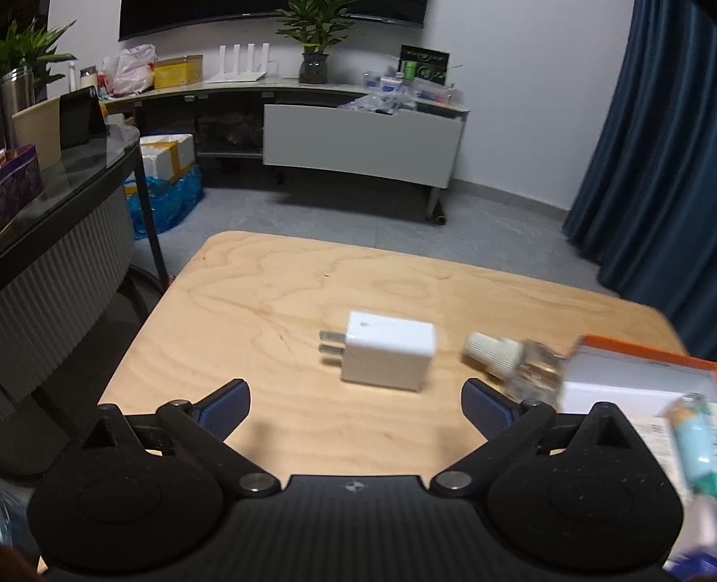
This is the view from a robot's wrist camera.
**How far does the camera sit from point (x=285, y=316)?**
Looks like 20.5 cm.

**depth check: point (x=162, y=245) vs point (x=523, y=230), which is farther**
Point (x=523, y=230) is more distant.

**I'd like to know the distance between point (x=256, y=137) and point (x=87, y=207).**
Somewhere around 77.8 cm.

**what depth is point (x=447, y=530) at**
It's 4.6 cm away.

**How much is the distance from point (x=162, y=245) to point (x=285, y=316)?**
About 74.8 cm apart.

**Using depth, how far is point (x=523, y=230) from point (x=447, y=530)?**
It comes to 126.5 cm.

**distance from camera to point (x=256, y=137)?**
The camera is 86.6 cm from point (x=256, y=137).

